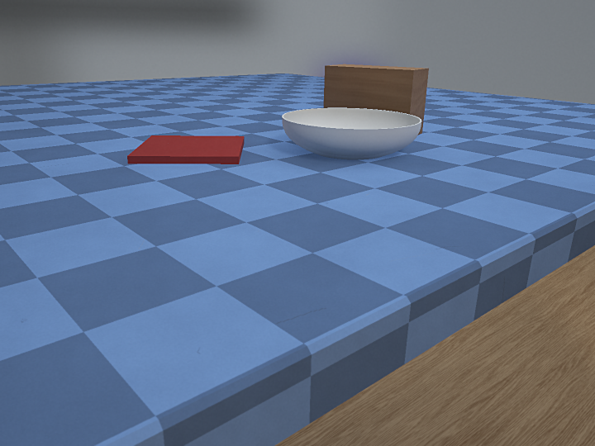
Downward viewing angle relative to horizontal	20 deg
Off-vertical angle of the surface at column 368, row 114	6 deg
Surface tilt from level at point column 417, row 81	90 deg
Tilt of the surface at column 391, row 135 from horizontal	83 deg
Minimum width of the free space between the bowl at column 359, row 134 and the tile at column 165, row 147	3.5 centimeters
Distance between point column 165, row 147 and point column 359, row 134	14.8 centimeters
